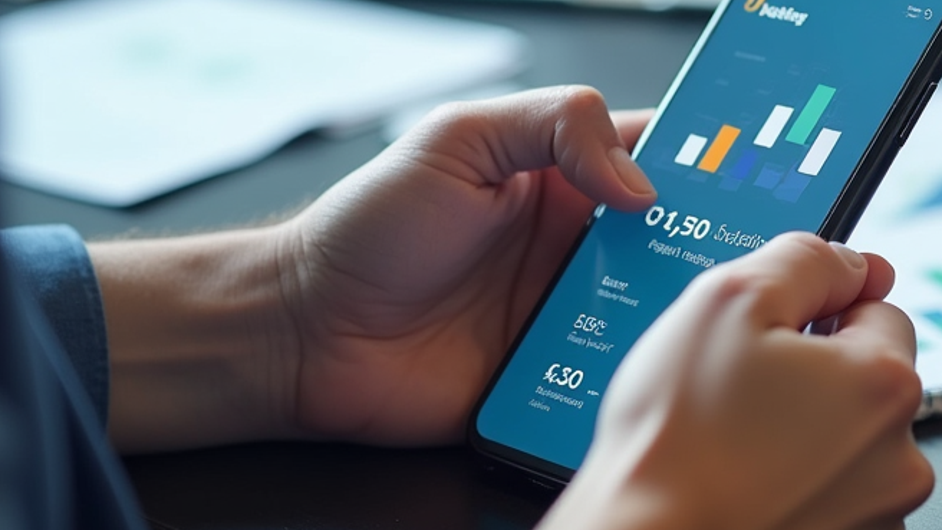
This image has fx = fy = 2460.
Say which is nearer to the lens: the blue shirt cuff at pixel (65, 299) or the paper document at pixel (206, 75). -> The blue shirt cuff, by the look of it.
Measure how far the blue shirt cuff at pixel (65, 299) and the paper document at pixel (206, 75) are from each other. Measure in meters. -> I'd say 0.286 m.
